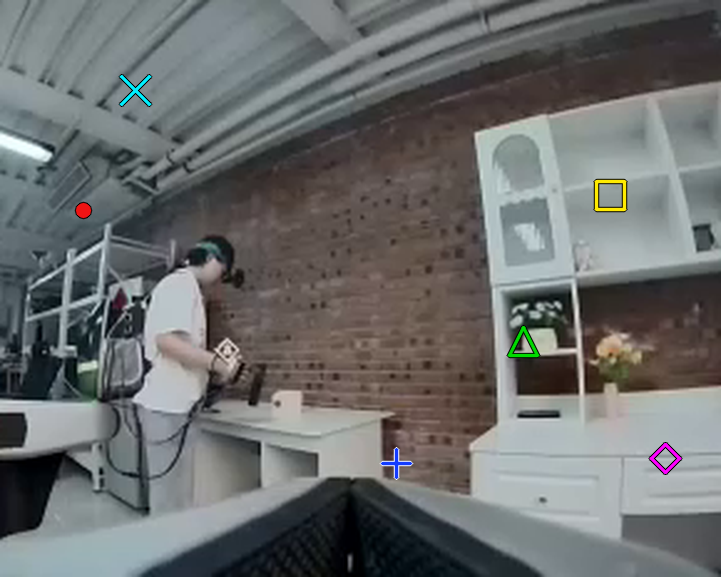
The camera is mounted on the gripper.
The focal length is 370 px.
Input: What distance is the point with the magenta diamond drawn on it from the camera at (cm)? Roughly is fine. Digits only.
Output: 71
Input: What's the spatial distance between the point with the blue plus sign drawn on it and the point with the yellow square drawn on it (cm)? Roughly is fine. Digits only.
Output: 153
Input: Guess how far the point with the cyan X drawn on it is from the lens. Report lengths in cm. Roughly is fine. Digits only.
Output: 234
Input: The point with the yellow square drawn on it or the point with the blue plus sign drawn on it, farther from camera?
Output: point with the blue plus sign drawn on it
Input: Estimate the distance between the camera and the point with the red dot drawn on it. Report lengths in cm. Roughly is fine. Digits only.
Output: 353
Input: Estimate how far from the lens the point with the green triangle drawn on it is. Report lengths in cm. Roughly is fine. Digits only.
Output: 142
